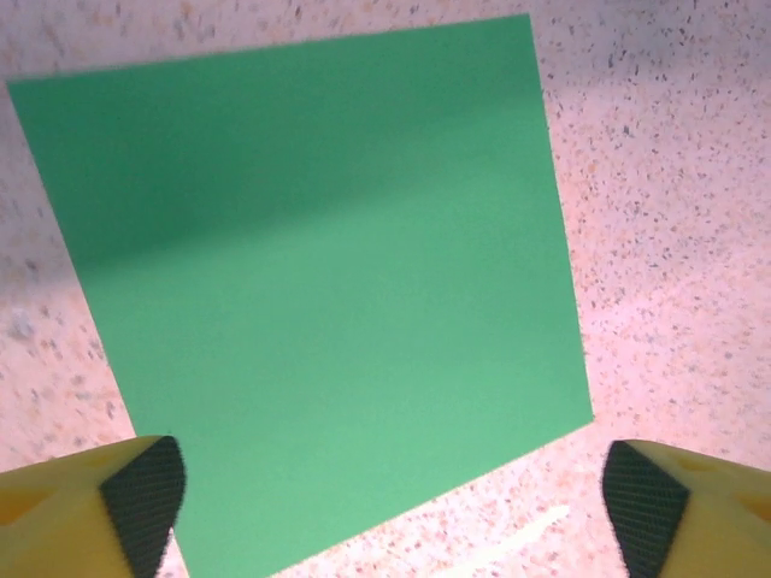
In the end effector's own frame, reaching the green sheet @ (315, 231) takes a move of 29 millimetres left, 13 millimetres up and 96 millimetres forward.
